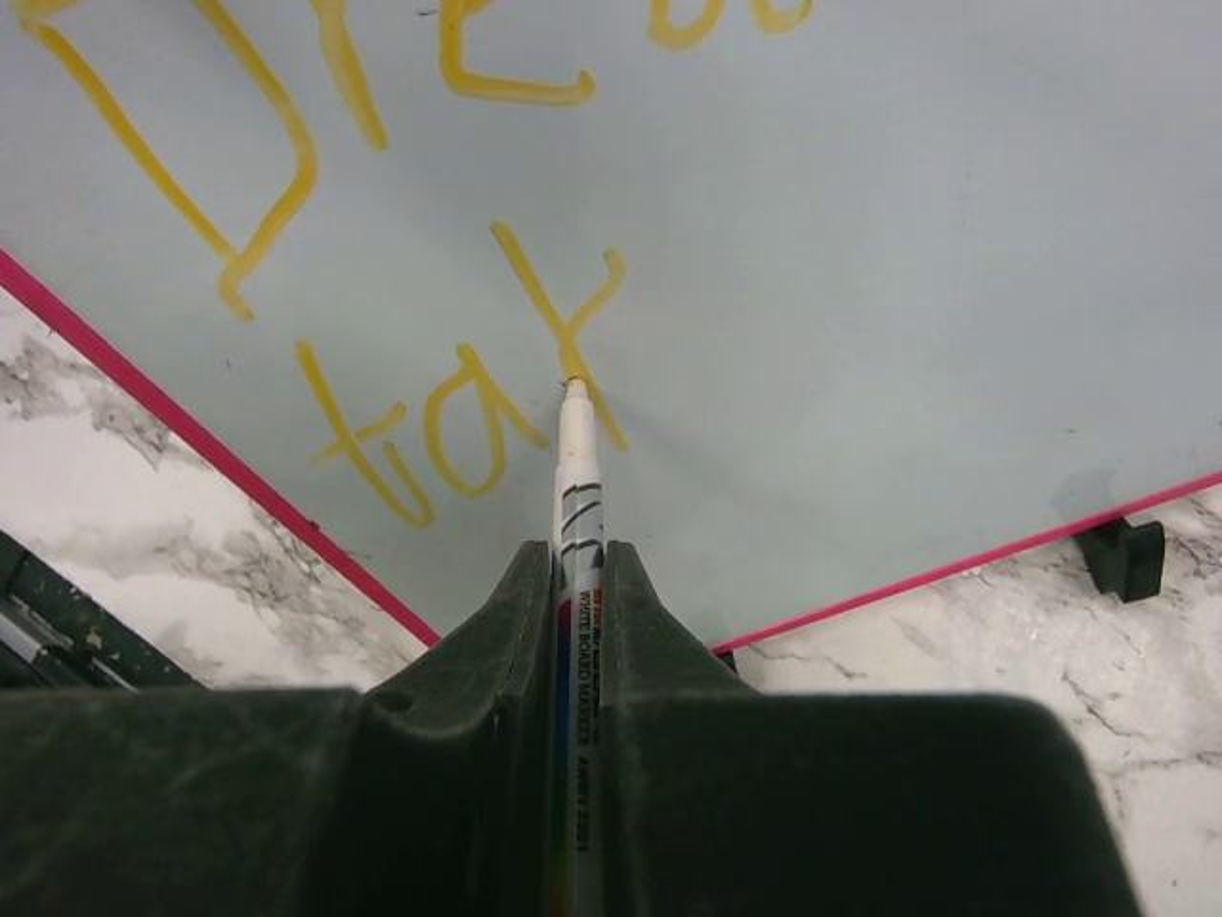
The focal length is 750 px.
How wide does the hand have to open to take the black clip at (1123, 554)? In inches, please. Roughly is fine.
1

Length of the straight line joining the black clip at (1123, 554) and the white whiteboard marker at (575, 507)? In inches, please. Roughly is fine.
8

Between the white whiteboard marker at (575, 507) and the black clip at (1123, 554), which is further from where the shot was taken?
black clip

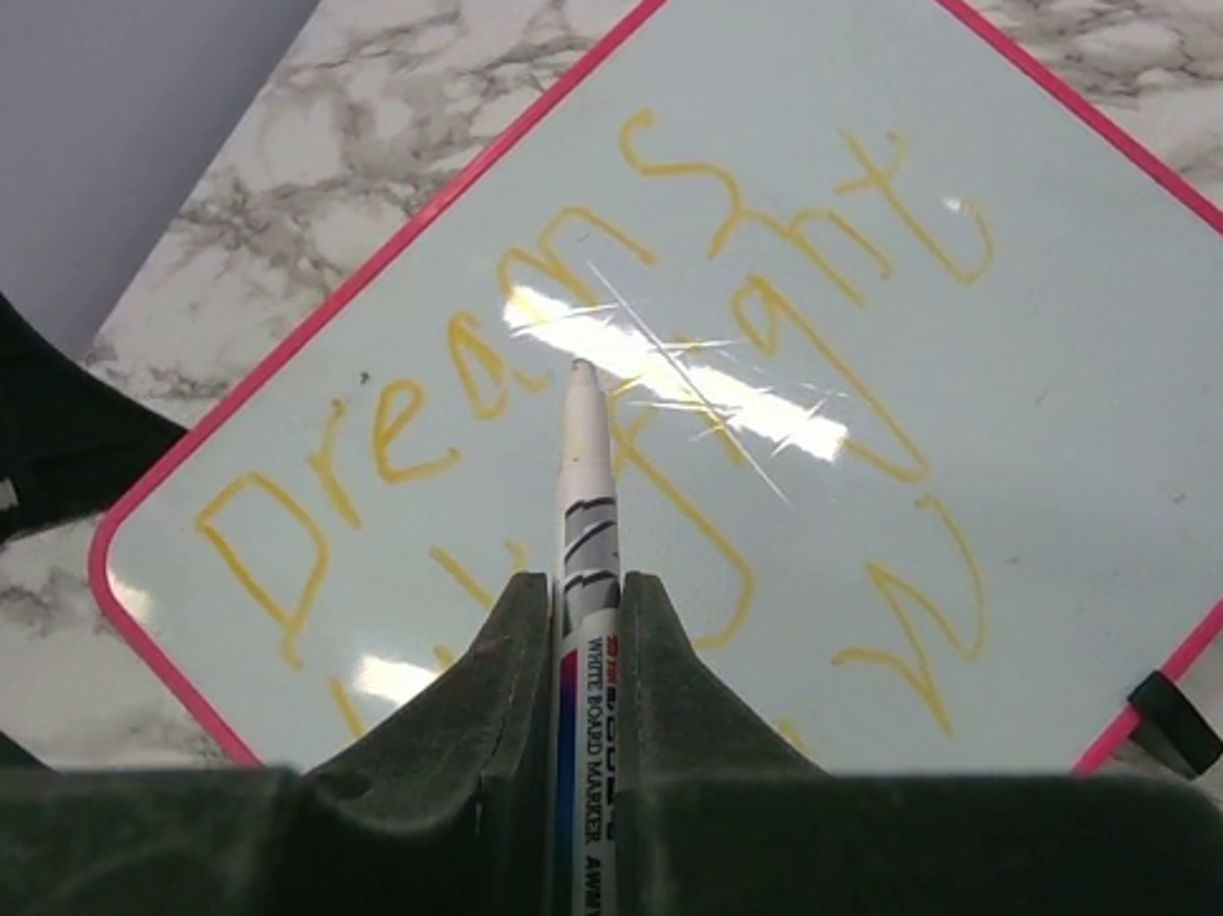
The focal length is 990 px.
Length of the straight line joining the black clip at (1178, 722) and the white whiteboard marker at (578, 488)? In inches, please. Roughly is fine.
9

Between the black clip at (1178, 722) and the white whiteboard marker at (578, 488), which is further from where the shot was taken?
black clip

